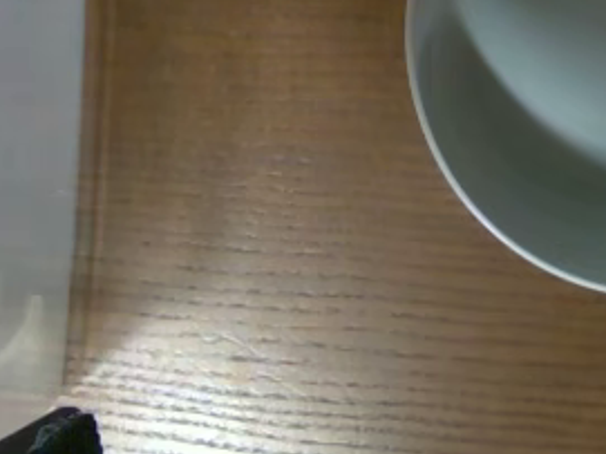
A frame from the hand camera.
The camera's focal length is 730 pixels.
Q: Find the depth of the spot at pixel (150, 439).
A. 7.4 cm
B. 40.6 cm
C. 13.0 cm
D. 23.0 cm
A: D
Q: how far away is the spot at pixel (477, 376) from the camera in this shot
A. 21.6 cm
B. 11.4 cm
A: A
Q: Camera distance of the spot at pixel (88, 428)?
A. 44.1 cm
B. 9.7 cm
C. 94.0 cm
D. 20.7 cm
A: B
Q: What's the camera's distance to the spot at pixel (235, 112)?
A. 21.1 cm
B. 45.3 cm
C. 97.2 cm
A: A
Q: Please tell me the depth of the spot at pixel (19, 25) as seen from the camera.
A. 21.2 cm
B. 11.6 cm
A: A
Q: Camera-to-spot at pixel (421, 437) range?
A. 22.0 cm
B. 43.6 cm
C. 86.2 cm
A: A
